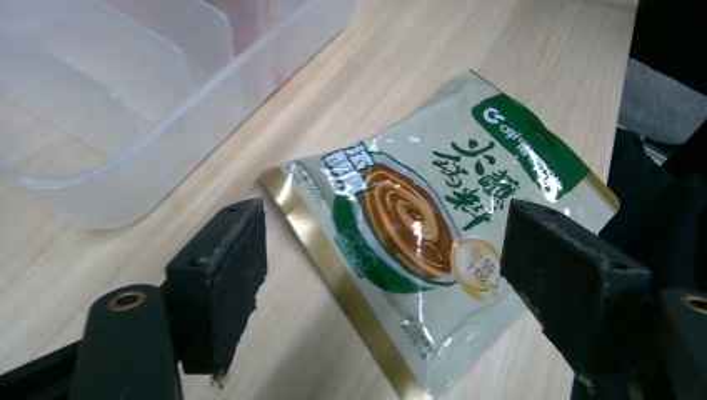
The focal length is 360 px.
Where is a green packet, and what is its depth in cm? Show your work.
Location: (394, 202)
Edges: (395, 124), (518, 314)
Size in the image = √((518 - 395)² + (314 - 124)²) = 226 px
True size ≈ 11.1 cm
Distance from the camera = focal length · true size / size in the image = 360 · 11.1 / 226 = 17.7 cm
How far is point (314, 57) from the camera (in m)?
0.233
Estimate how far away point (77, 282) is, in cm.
14.3
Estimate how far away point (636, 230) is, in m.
0.300
